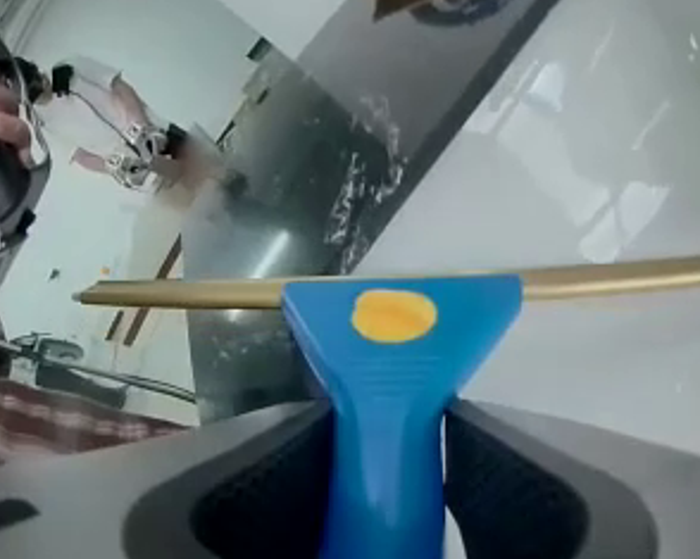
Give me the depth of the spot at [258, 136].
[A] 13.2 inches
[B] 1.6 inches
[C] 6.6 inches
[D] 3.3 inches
A
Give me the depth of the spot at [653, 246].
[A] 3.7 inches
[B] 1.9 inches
A
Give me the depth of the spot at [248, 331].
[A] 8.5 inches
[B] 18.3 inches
A
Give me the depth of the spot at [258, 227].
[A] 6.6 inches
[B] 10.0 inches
B
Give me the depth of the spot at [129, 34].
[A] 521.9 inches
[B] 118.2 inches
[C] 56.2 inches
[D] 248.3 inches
B
